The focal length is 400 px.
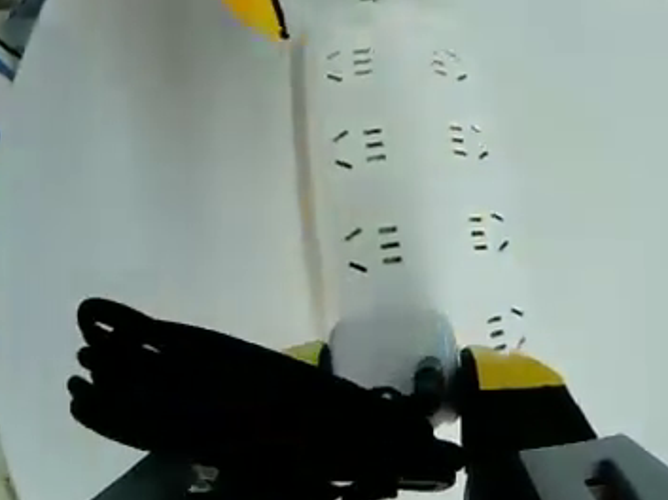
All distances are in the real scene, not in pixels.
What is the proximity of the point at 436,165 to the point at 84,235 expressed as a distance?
0.622 feet

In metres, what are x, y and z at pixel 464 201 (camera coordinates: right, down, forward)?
(0.065, -0.023, 0.191)

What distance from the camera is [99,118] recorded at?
0.197m

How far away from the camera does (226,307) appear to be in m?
0.193

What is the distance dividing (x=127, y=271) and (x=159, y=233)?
2.7 centimetres

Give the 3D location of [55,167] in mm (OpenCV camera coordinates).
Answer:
(-164, -37, 189)

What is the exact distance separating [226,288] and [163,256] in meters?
0.036

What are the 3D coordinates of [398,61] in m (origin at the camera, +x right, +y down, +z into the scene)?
(0.033, -0.100, 0.196)

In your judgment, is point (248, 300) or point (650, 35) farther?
point (650, 35)

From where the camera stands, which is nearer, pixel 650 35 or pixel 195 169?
pixel 195 169

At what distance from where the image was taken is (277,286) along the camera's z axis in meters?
0.198

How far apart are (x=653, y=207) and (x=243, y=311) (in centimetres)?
28.0

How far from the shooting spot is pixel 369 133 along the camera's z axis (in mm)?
186

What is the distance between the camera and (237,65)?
8.41 inches

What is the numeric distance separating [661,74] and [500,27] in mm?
175

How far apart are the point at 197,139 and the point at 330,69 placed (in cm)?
8.1

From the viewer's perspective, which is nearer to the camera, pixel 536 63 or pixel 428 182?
pixel 428 182

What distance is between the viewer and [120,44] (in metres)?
0.205

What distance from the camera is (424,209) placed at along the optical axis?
18.2 cm

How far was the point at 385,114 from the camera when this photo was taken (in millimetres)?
188

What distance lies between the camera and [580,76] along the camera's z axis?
23.8 cm
